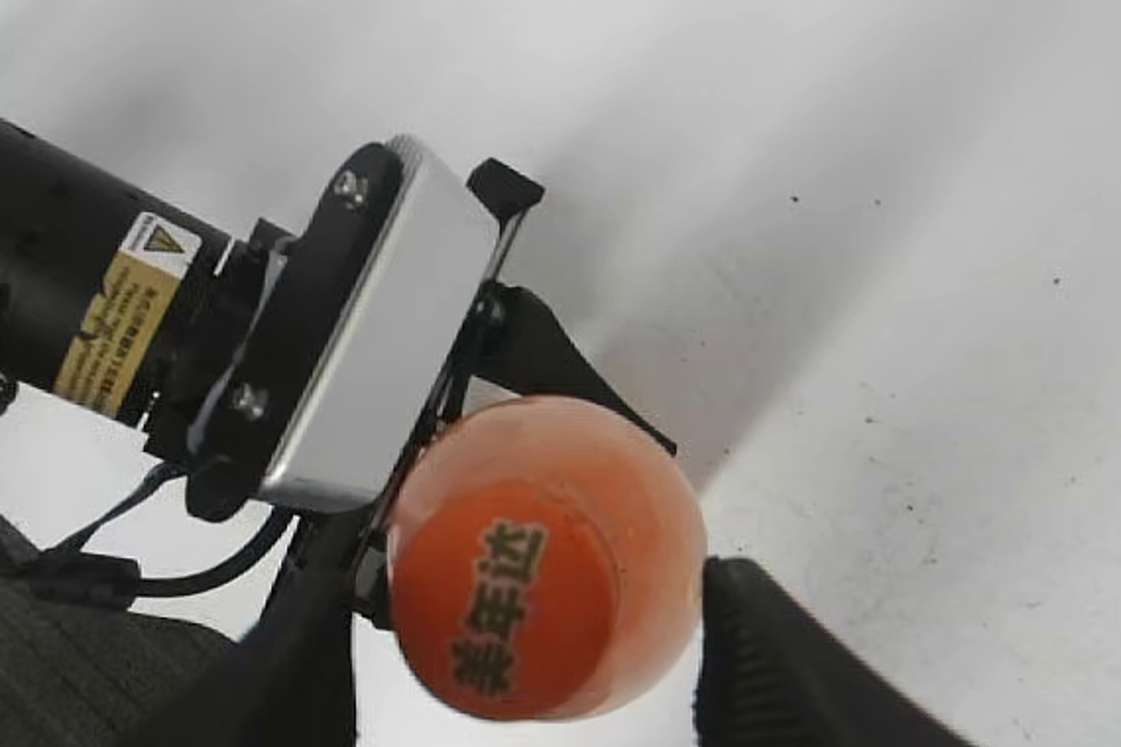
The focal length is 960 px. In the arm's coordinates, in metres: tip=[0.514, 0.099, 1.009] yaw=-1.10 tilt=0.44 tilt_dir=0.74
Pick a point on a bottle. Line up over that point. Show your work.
Bottle: pixel (547, 541)
Where the gripper would land: (528, 638)
Gap right in the picture ≈ 0.003 m
Gap up in the picture ≈ 0.013 m
Picture right, in the arm's axes = (cos(yaw), sin(yaw)) = (cos(-1.10), sin(-1.10)) = (0.454, -0.891)
Picture up, in the arm's axes = (-sin(yaw), cos(yaw)) = (0.891, 0.454)
Move = gap right × picture right + gap up × picture up = 0.003 × (0.454, -0.891) + 0.013 × (0.891, 0.454) = (0.013, 0.003) m
New position = tip + move = (0.514, 0.099) + (0.013, 0.003) = (0.527, 0.102) m
Distance to move = √(0.013² + 0.003²) = 0.013 m
Lined up already (within 0.02 m)? 0.013 < 0.02, so yes
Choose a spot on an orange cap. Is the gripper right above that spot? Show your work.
Orange cap: pixel (504, 580)
Where the gripper would land: (528, 638)
Gap right in the picture ≈ -0.003 m
Gap up in the picture ≈ 0.008 m
Picture right, in the arm's axes = (cos(yaw), sin(yaw)) = (cos(-1.10), sin(-1.10)) = (0.454, -0.891)
Picture up, in the arm's axes = (-sin(yaw), cos(yaw)) = (0.891, 0.454)
Move = gap right × picture right + gap up × picture up = -0.003 × (0.454, -0.891) + 0.008 × (0.891, 0.454) = (0.006, 0.006) m
New position = tip + move = (0.514, 0.099) + (0.006, 0.006) = (0.520, 0.105) m
Distance to move = √(0.006² + 0.006²) = 0.008 m
Lined up (within 0.02 m)? 0.008 < 0.02, so yes
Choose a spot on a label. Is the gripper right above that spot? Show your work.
Label: pixel (160, 250)
Where the gripper would land: (528, 638)
Gap right in the picture ≈ -0.097 m
Gap up in the picture ≈ 0.070 m
Picture right, in the arm's axes = (cos(yaw), sin(yaw)) = (cos(-1.10), sin(-1.10)) = (0.454, -0.891)
Picture up, in the arm's axes = (-sin(yaw), cos(yaw)) = (0.891, 0.454)
Move = gap right × picture right + gap up × picture up = -0.097 × (0.454, -0.891) + 0.070 × (0.891, 0.454) = (0.018, 0.118) m
New position = tip + move = (0.514, 0.099) + (0.018, 0.118) = (0.532, 0.217) m
Distance to move = √(0.018² + 0.118²) = 0.119 m
Lined up (within 0.02 m)? 0.119 ≥ 0.02, so no
